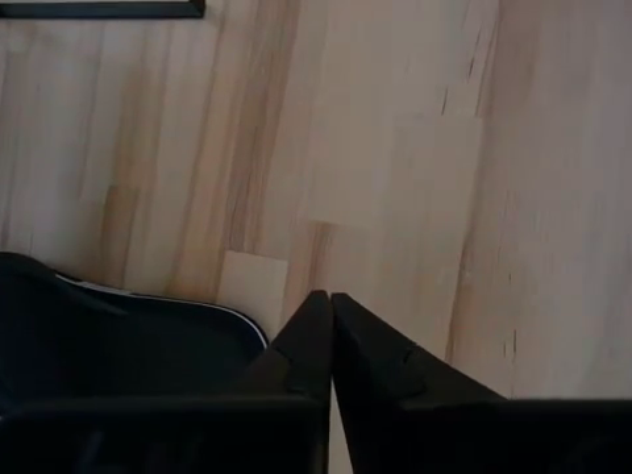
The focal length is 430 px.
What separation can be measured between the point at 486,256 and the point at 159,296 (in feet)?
0.625

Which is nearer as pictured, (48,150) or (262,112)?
(262,112)

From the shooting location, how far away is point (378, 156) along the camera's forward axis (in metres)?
0.244

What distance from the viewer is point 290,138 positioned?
25.8cm

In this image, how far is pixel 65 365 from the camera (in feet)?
0.880

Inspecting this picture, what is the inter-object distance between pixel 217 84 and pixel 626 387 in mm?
279

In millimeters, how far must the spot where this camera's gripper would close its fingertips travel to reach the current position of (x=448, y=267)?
139

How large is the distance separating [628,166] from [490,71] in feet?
0.267

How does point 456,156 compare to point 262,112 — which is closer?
point 456,156

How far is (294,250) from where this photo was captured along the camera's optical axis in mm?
254

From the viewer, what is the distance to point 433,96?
0.238 meters

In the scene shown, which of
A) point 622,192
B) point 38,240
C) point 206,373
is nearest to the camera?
point 622,192

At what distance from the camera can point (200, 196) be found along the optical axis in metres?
0.272

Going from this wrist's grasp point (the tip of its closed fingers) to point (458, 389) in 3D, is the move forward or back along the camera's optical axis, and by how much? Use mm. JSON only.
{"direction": "back", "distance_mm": 49}

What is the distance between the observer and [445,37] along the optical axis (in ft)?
0.781

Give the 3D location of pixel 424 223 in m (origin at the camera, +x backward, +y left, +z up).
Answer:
(-0.236, -0.059, 0.007)

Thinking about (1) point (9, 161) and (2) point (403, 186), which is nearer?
(2) point (403, 186)

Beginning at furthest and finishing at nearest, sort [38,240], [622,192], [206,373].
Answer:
[38,240], [206,373], [622,192]

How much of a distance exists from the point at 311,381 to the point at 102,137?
292 millimetres

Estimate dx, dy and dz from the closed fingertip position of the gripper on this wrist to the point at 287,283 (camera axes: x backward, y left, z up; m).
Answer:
(-0.144, 0.020, -0.008)

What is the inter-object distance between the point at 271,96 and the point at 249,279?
0.373ft

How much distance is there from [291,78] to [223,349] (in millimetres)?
167

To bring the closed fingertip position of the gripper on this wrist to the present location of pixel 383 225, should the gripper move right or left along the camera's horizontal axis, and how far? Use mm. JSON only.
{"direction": "right", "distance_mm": 34}

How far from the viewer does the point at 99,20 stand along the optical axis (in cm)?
30.1

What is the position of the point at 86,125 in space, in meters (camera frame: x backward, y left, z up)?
(-0.299, 0.167, 0.081)

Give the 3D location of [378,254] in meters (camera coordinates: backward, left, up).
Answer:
(-0.241, -0.034, -0.010)

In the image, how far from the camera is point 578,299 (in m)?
0.217
